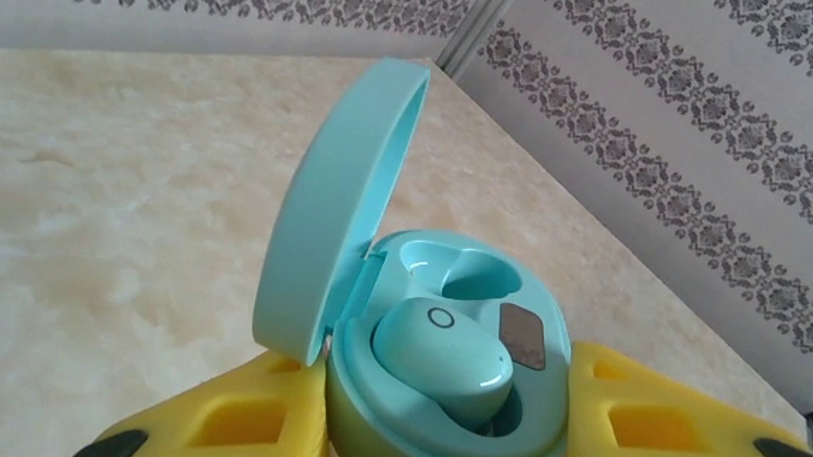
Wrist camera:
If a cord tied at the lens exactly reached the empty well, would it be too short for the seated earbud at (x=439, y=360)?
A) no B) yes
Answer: A
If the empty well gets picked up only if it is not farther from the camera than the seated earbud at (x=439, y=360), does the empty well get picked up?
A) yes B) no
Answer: B
